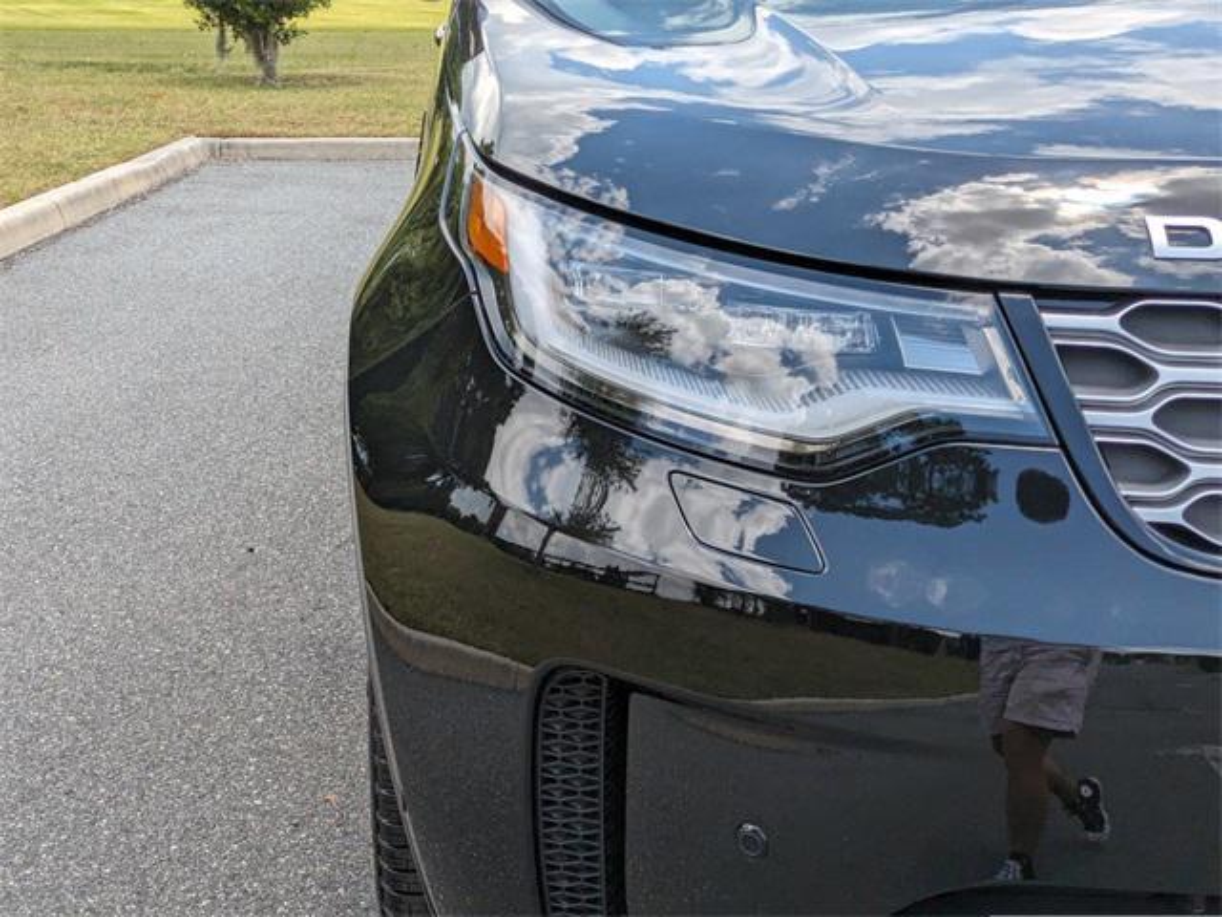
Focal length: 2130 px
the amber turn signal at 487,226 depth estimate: 2.2 metres
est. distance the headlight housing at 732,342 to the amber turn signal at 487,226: 0.3 metres
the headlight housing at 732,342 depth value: 2.0 metres
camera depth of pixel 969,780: 1.9 metres
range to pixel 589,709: 2.0 metres
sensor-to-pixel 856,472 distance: 1.9 metres
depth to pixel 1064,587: 1.9 metres
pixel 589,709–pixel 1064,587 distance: 0.5 metres
